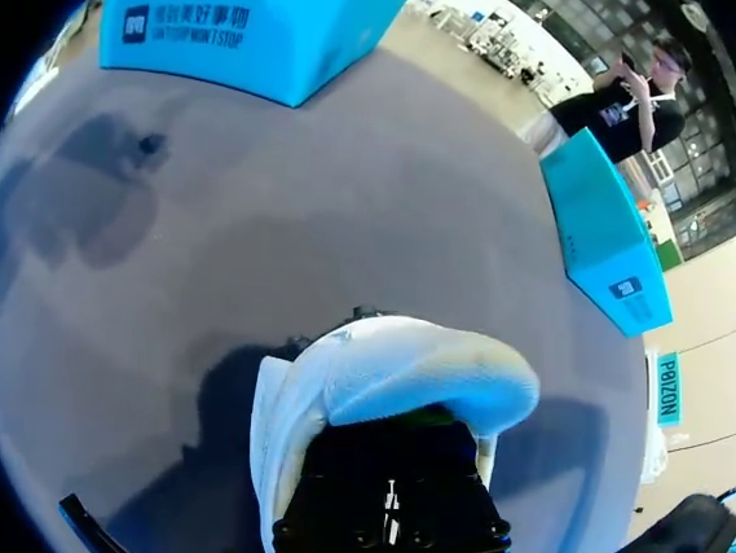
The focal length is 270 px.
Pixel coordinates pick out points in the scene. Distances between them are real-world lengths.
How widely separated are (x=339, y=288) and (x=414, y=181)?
13.5cm

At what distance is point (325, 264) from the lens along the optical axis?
17.5cm

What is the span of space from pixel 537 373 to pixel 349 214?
23.4 cm

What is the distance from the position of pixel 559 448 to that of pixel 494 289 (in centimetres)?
20.5

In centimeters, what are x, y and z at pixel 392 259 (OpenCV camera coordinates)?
(1.8, -1.2, 19.9)

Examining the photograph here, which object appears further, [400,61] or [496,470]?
[400,61]

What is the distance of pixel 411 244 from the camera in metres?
0.212

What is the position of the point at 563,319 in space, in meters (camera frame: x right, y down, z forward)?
(0.248, 0.051, 0.279)

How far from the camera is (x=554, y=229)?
0.359m

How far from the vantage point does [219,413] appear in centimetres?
11.6

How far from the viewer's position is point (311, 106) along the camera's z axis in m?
0.231

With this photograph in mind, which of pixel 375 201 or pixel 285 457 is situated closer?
pixel 285 457

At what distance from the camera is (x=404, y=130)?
0.902 feet

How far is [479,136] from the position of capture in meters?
0.359

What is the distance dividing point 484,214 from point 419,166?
0.088 metres

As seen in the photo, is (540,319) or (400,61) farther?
(400,61)

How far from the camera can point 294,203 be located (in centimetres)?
18.3
